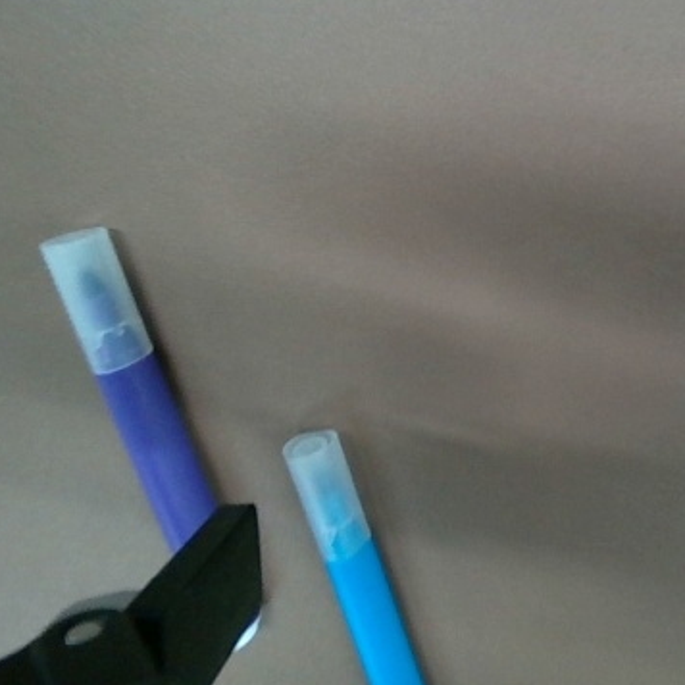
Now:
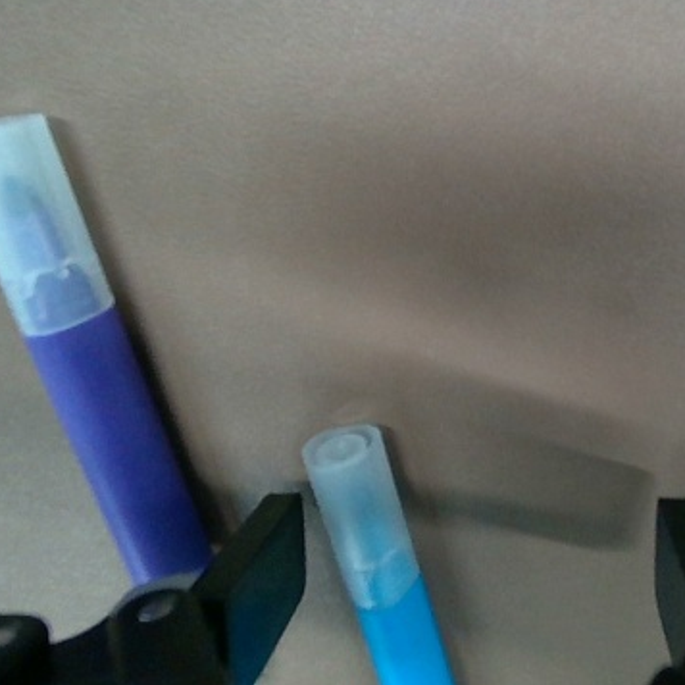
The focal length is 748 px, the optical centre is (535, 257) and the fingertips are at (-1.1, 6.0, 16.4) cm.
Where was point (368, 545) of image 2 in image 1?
[330, 514]
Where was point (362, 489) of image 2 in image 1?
[324, 475]
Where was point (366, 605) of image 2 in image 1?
[330, 557]
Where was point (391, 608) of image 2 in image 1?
[349, 559]
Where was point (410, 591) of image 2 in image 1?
[363, 547]
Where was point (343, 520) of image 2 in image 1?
[311, 496]
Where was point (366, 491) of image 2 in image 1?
[327, 476]
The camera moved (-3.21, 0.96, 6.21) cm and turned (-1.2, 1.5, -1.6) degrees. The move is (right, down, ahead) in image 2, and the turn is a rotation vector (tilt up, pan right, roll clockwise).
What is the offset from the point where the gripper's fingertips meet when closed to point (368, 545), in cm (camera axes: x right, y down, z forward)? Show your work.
In image 1: (330, 514)
Lens distortion: small
With the camera's turn undone = (330, 514) rotated by (1.2, -1.5, 1.6) degrees = (303, 492)
Shift in x = 303 - 368 = -65 px
Pixels from centre = 303 - 535 = -232 px
Depth = (focal length * move right - pixels from centre * move ahead) / shift = (748 * (-3.21) - (-232) * 6.21) / (-65) = (-2401.08 - (-1440.72)) / (-65) = -960.36 / (-65) = 14.8 cm
Right of the camera = (x - centre x) * depth / focal length = (368 - 535) * 14.8 / 748 = -3.3 cm
Down from the camera = (y - centre y) * depth / focal length = (545 - 257) * 14.8 / 748 = 5.7 cm
Offset = (right, down, depth) - fingertips = (-3.3, 5.7, 14.8) - (-1.1, 6.0, 16.4) = (-2.2, -0.3, -1.6) cm
Between the fingers? maybe
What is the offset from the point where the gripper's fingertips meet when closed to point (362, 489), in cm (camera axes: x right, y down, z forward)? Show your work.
In image 1: (324, 475)
Lens distortion: small
With the camera's turn undone = (324, 475) rotated by (1.2, -1.5, 1.6) degrees = (298, 453)
Shift in x = 298 - 362 = -64 px
Pixels from centre = 298 - 535 = -237 px
Depth = (focal length * move right - pixels from centre * move ahead) / shift = (748 * (-3.21) - (-237) * 6.21) / (-64) = (-2401.08 - (-1471.77)) / (-64) = -929.31 / (-64) = 14.5 cm
Right of the camera = (x - centre x) * depth / focal length = (362 - 535) * 14.5 / 748 = -3.4 cm
Down from the camera = (y - centre y) * depth / focal length = (489 - 257) * 14.5 / 748 = 4.5 cm
Offset = (right, down, depth) - fingertips = (-3.4, 4.5, 14.5) - (-1.1, 6.0, 16.4) = (-2.3, -1.5, -1.9) cm
Between the fingers? maybe
